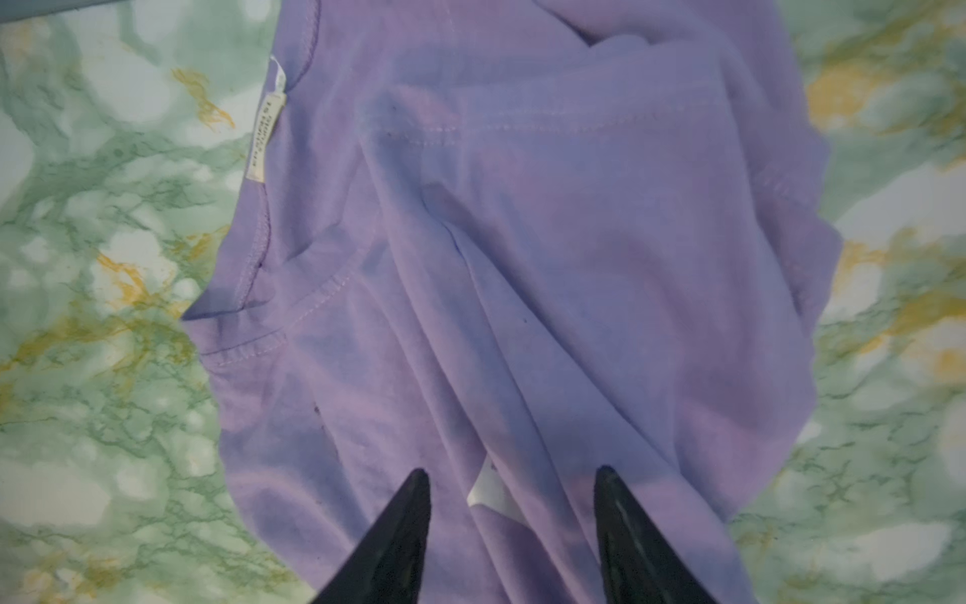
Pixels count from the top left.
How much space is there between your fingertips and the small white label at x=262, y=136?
7.1 in
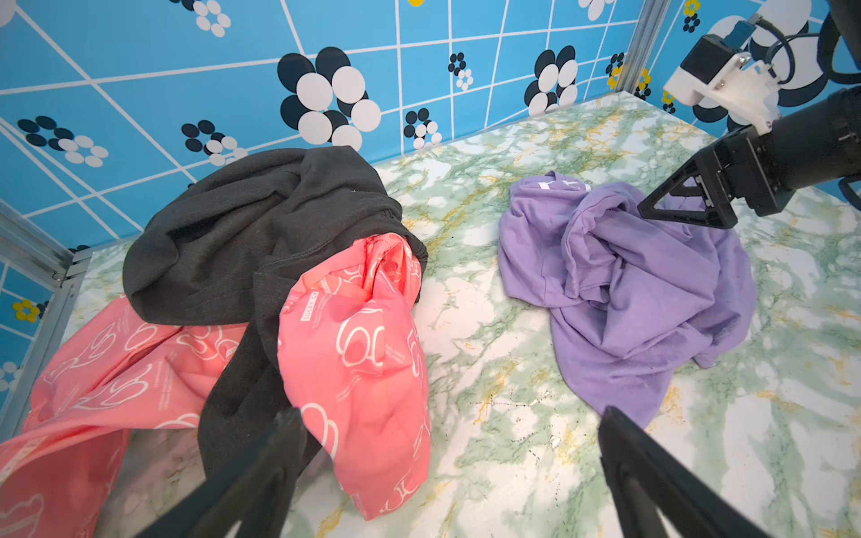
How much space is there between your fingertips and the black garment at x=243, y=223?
12.4 in
